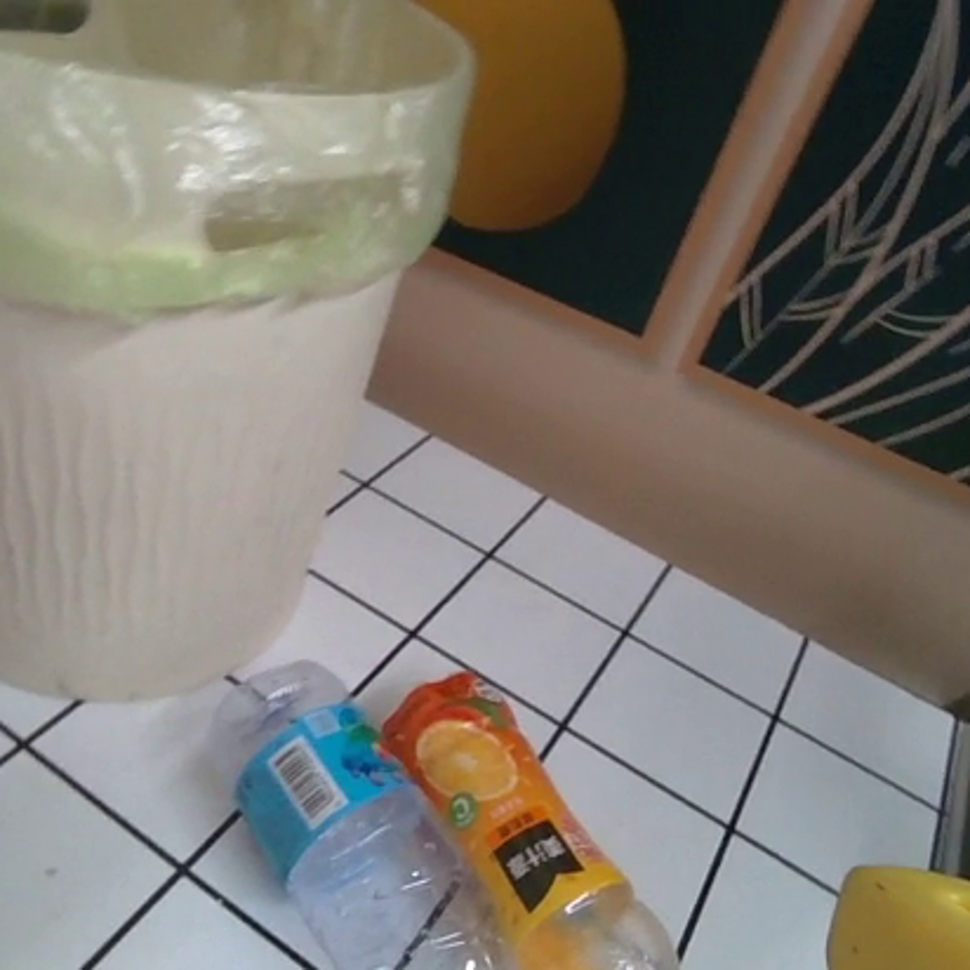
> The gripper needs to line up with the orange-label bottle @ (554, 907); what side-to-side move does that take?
74 mm to the right
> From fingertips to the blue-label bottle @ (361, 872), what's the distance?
287 mm
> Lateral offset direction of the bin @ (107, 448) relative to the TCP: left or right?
left
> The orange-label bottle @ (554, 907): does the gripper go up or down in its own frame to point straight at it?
down
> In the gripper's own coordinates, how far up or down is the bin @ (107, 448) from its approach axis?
42 mm down
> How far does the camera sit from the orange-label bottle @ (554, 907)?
368 mm
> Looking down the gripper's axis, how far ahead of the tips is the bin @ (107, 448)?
264 mm
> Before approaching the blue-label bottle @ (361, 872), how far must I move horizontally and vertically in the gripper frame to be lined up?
2 mm to the left, 198 mm down
